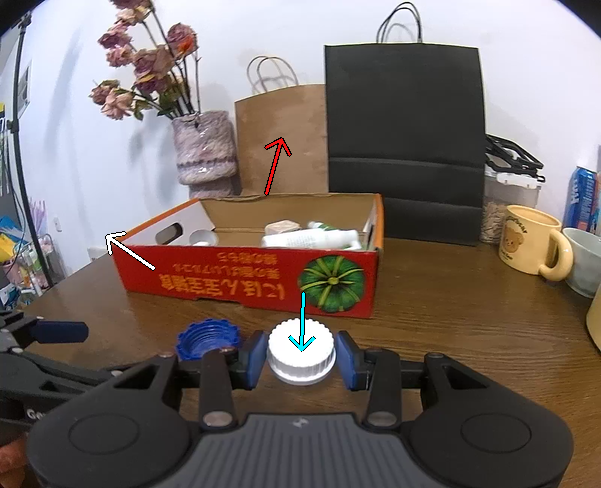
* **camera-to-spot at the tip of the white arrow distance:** 0.940 m
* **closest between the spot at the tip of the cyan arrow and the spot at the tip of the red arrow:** the spot at the tip of the cyan arrow
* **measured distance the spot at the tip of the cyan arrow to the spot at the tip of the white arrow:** 1.147 m
